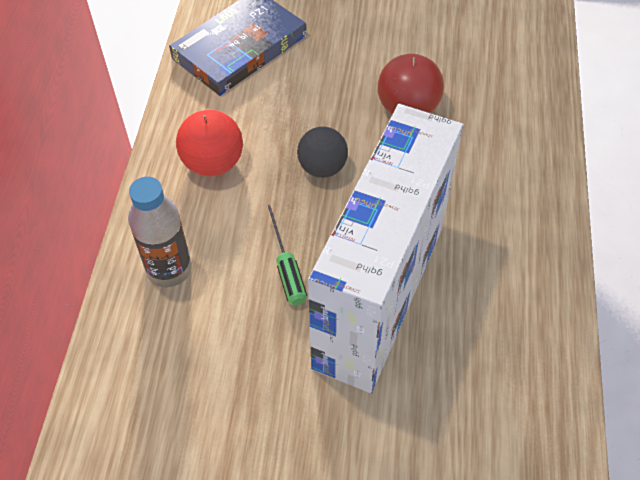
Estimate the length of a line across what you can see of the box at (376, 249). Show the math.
Actual span ≈ 26.4 cm
Endpoints: (324, 373), (434, 115)
Span in the image = √((434 - 324)² + (373 - 115)²) = 280 px
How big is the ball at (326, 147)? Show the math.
Actual span ≈ 5.4 cm
Endpoints: (304, 169), (340, 134)
Span in the image = √((340 - 304)² + (169 - 134)²) = 50 px
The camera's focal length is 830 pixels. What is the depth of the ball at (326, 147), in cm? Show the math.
Distance = focal length × actual span / span in the image = 830 × 5.4 / 50 = 89.6 cm
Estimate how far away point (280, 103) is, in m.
0.997
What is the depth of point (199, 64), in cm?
100.1
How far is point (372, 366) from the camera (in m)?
0.739
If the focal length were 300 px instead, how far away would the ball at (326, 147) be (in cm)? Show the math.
Distance = focal length × actual span / span in the image = 300 × 5.4 / 50 = 32.4 cm
